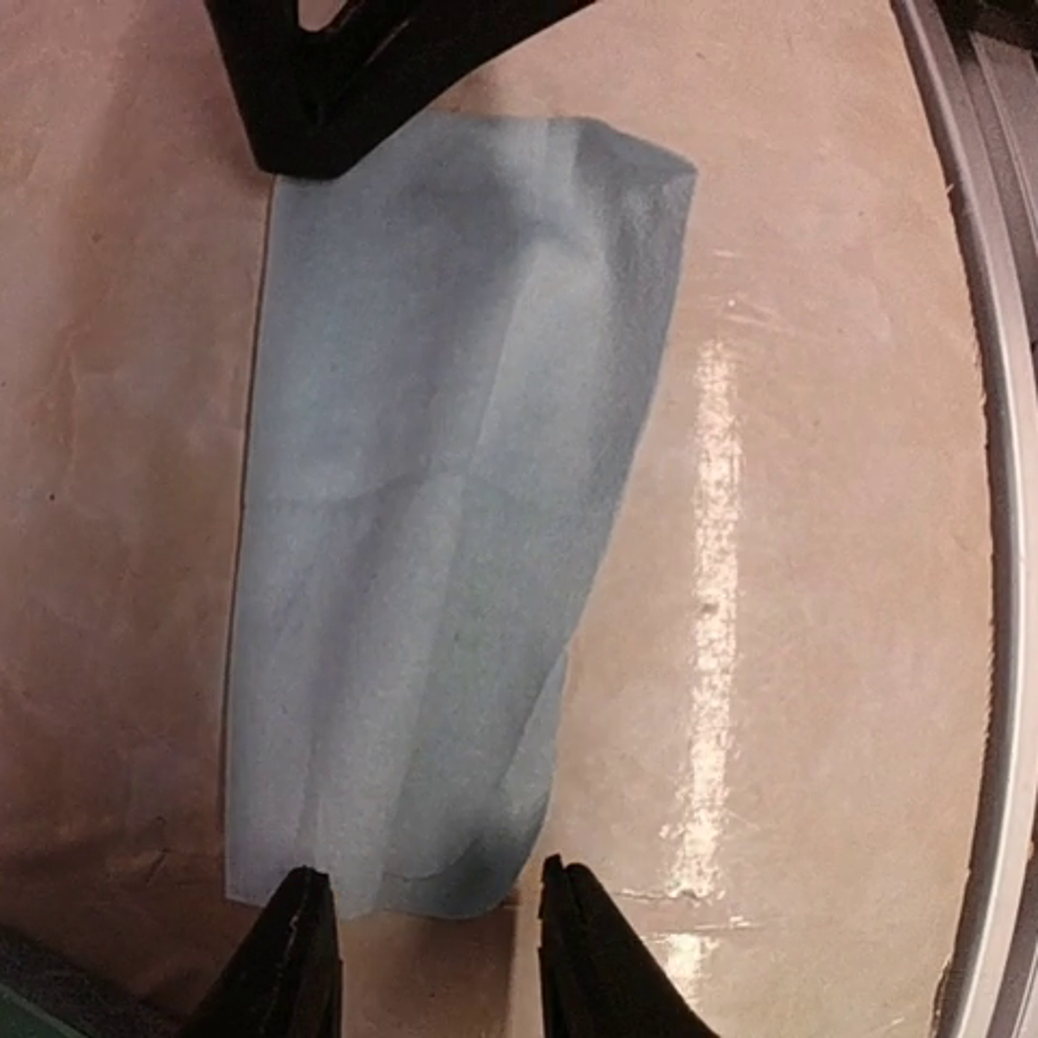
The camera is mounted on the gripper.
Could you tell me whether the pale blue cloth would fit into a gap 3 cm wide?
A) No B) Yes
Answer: A
